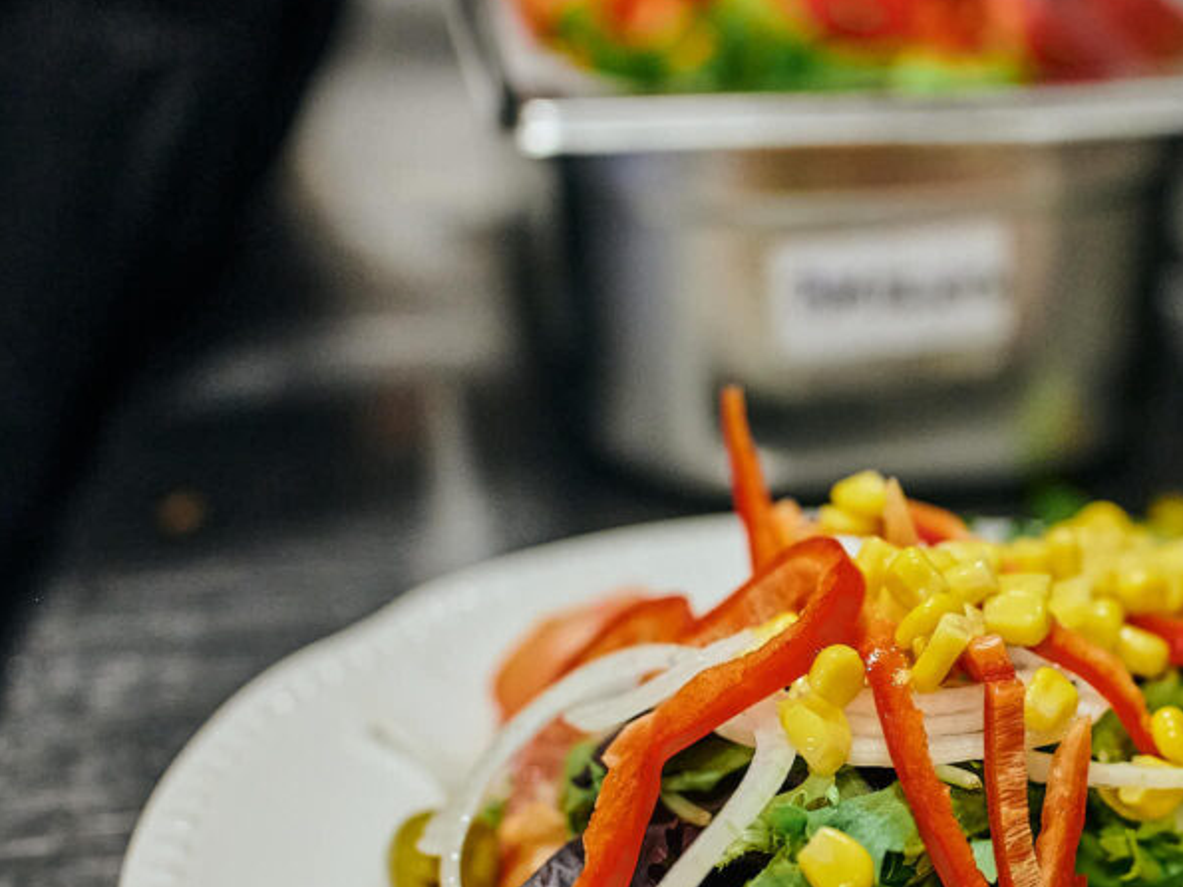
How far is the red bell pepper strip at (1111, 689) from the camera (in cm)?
61.6
